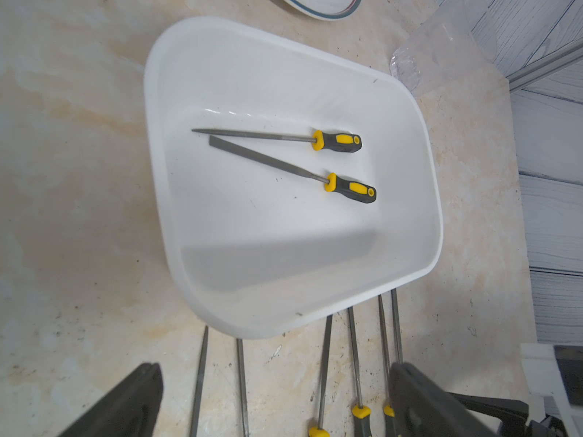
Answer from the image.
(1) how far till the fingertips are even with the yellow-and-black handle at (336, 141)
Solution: Ignoring sideways offset, the yellow-and-black handle at (336, 141) is ahead of the fingertips along the gripper's pointing direction by 0.182 metres.
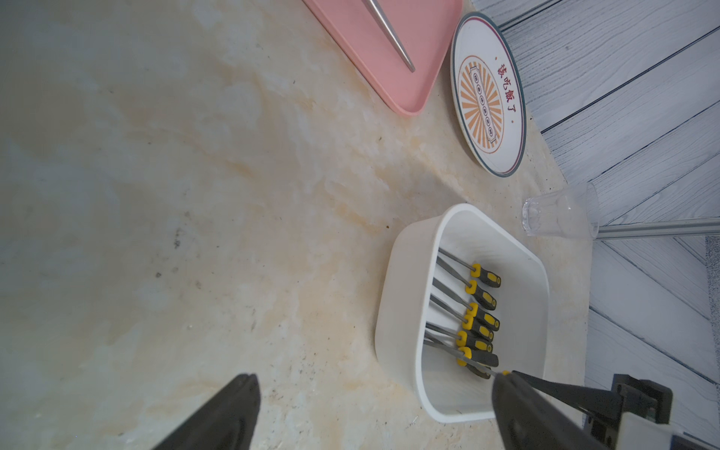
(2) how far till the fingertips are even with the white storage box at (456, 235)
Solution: Ignoring sideways offset, the white storage box at (456, 235) is ahead of the fingertips along the gripper's pointing direction by 0.179 metres.
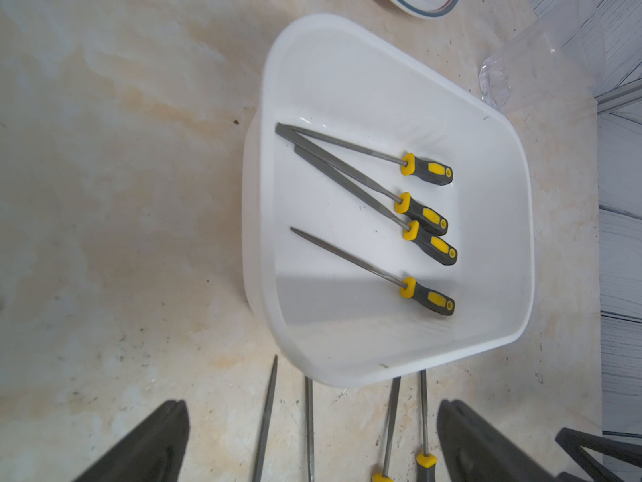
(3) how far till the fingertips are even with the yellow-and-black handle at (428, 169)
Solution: Ignoring sideways offset, the yellow-and-black handle at (428, 169) is ahead of the fingertips along the gripper's pointing direction by 0.174 metres.
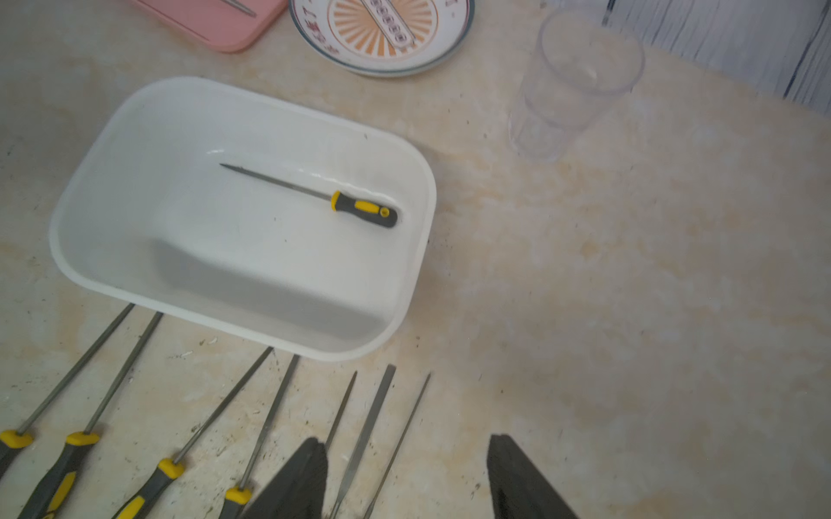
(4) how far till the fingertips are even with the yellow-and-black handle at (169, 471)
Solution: Ignoring sideways offset, the yellow-and-black handle at (169, 471) is ahead of the fingertips along the gripper's pointing direction by 0.061 metres.
